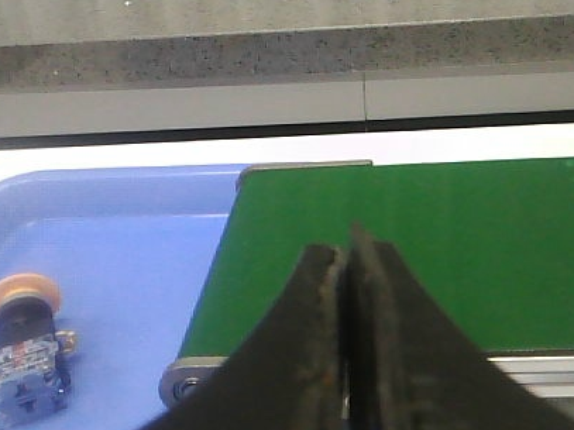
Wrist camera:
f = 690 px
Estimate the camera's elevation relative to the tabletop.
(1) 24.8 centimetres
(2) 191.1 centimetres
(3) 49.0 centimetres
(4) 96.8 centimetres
1
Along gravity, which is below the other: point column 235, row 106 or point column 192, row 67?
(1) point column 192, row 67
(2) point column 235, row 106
2
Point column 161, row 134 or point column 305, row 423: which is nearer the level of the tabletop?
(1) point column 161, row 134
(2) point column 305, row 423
1
